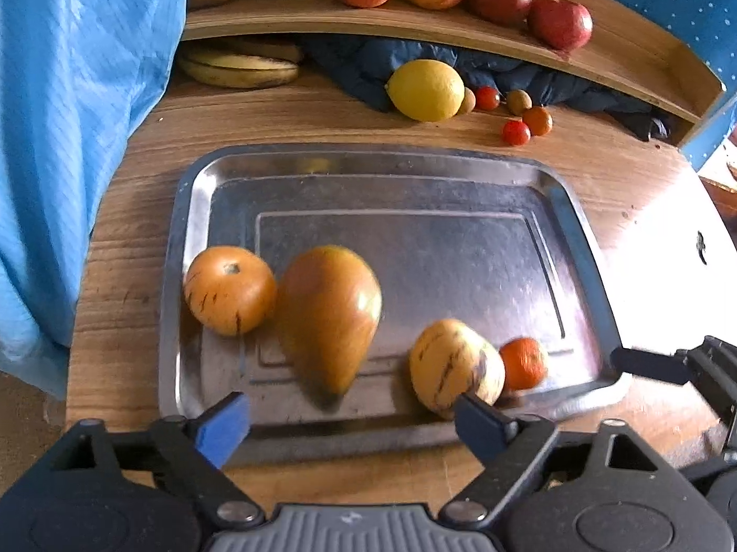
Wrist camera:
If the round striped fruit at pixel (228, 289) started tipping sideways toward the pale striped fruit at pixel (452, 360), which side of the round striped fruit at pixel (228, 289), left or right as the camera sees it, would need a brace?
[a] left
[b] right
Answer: b
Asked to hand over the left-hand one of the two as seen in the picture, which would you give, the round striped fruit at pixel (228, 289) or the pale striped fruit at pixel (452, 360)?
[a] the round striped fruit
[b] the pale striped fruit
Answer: a
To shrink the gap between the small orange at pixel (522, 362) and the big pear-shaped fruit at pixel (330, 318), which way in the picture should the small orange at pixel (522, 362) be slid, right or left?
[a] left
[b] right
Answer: a
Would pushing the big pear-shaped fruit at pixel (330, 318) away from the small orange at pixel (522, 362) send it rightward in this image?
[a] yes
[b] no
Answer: b
